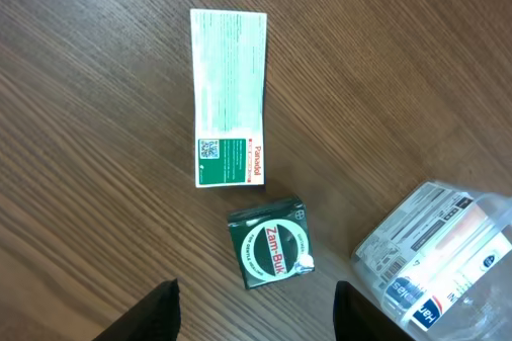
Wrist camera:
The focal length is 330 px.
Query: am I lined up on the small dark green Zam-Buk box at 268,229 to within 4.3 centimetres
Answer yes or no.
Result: No
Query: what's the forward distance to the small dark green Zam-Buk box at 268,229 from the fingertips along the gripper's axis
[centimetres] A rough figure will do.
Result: That'd be 14 centimetres.
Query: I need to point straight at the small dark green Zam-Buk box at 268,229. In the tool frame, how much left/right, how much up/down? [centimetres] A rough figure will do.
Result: It's 1 centimetre to the right and 7 centimetres down in the gripper's frame.
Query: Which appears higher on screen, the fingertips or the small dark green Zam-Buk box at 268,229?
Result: In the shot, the small dark green Zam-Buk box at 268,229 appears higher than the fingertips.
